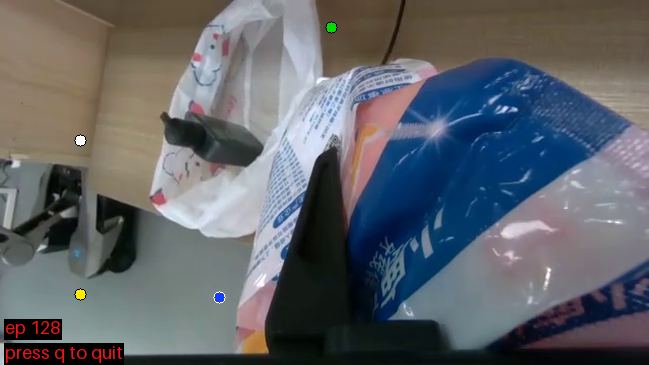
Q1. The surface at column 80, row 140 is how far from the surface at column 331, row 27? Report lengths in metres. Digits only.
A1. 0.561

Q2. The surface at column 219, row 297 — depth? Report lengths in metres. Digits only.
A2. 1.404

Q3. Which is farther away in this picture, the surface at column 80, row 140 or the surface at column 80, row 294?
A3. surface at column 80, row 294

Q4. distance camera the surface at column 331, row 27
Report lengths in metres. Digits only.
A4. 0.444

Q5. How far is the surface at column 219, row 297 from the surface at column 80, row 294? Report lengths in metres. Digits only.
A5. 1.017

